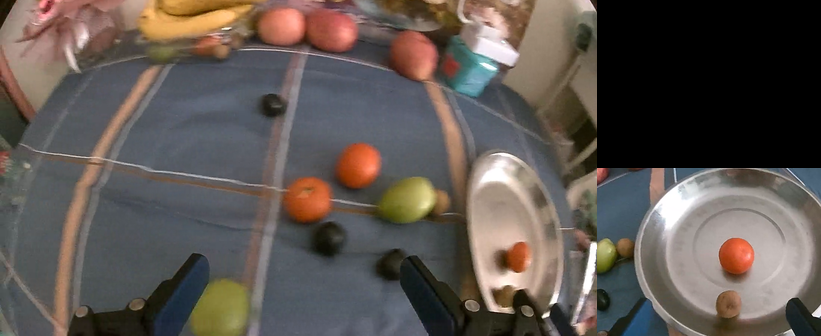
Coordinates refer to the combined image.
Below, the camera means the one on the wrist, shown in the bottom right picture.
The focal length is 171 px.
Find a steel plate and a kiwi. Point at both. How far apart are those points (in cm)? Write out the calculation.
Steel plate: at (773, 200), depth ≈ 22.7 cm
Kiwi: at (728, 304), depth ≈ 14.8 cm
Gap across the image ≈ 14.1 cm
Depth gap = 22.7 - 14.8 = 7.9 cm
Distance = sqrt(gap across the image^2 + depth gap^2) = sqrt(14.1^2 + 7.9^2) = 16.2 cm
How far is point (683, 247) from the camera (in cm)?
20.6
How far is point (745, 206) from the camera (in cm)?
23.1
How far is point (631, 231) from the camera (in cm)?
22.4
